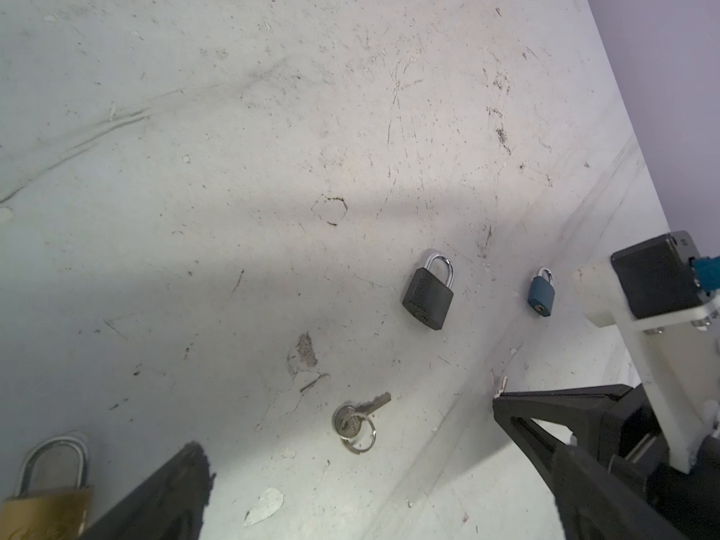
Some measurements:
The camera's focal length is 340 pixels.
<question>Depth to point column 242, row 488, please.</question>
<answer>approx. 16.8 cm</answer>
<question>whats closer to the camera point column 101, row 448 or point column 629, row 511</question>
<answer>point column 629, row 511</answer>
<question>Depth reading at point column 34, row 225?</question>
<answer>approx. 15.8 cm</answer>
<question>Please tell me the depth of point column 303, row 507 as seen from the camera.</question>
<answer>approx. 17.7 cm</answer>
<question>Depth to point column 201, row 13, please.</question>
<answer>approx. 21.8 cm</answer>
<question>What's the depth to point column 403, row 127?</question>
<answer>approx. 27.5 cm</answer>
